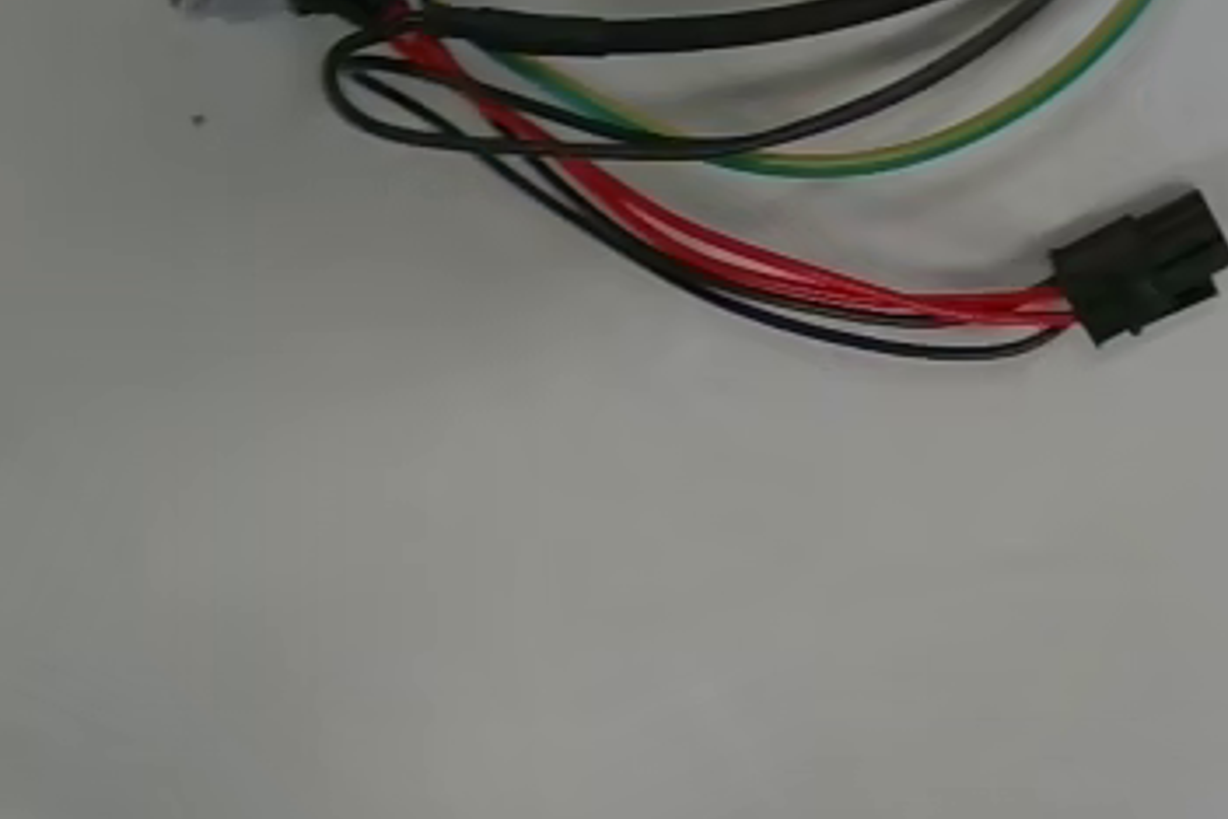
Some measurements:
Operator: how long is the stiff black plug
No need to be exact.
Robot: A ruler laid along the stiff black plug would read about 26 mm.
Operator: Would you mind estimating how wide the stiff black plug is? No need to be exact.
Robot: To grasp the stiff black plug, the gripper must open about 18 mm.
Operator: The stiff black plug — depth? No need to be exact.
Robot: From where the picture was taken, the stiff black plug is about 222 mm away.
